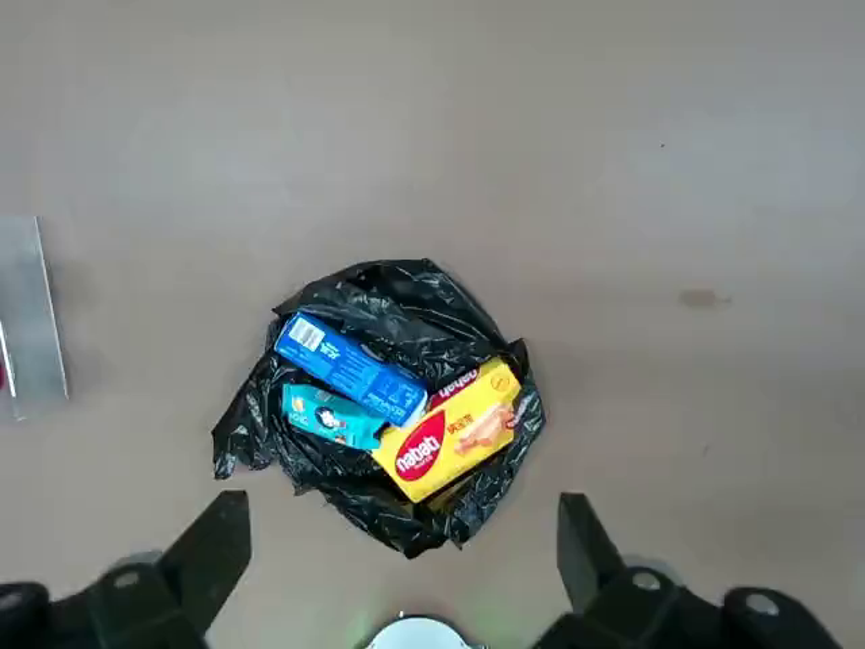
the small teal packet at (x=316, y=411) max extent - 11.8 centimetres
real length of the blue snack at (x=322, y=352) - 18.6 centimetres
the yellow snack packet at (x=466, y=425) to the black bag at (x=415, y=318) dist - 15.9 centimetres
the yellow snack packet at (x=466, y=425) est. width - 10.2 centimetres
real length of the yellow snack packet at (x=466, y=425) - 19.6 centimetres
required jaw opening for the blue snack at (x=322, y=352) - 5.4 centimetres
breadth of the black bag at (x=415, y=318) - 34.6 centimetres
